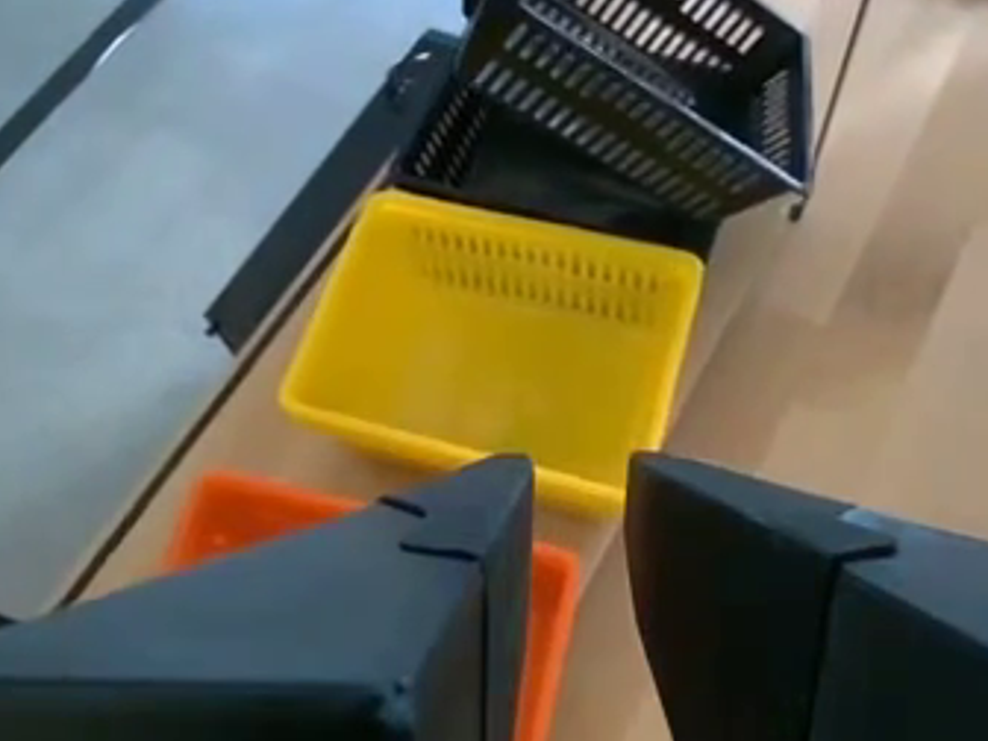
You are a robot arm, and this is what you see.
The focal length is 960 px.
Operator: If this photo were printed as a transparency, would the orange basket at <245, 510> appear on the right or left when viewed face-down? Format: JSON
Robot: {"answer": "right"}
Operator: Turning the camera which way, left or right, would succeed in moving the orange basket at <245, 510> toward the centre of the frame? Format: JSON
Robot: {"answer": "left"}
